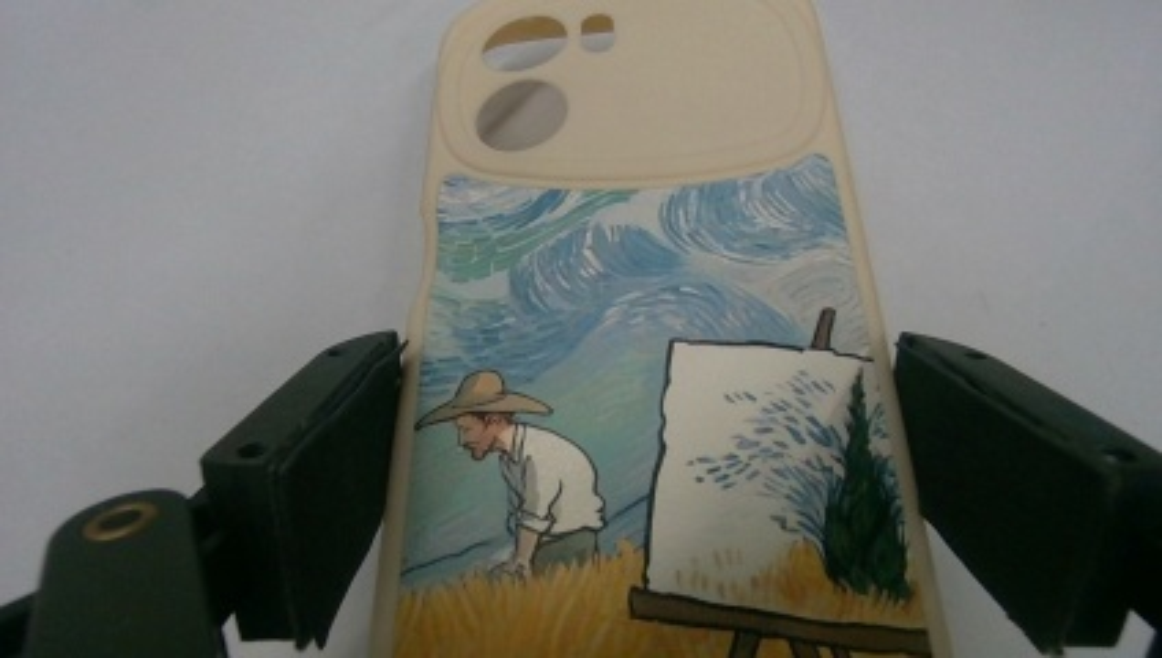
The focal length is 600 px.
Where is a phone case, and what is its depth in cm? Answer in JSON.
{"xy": [650, 500], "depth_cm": 7.8}
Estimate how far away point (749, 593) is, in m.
0.072
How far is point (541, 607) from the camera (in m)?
0.073
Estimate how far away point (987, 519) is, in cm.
7.1
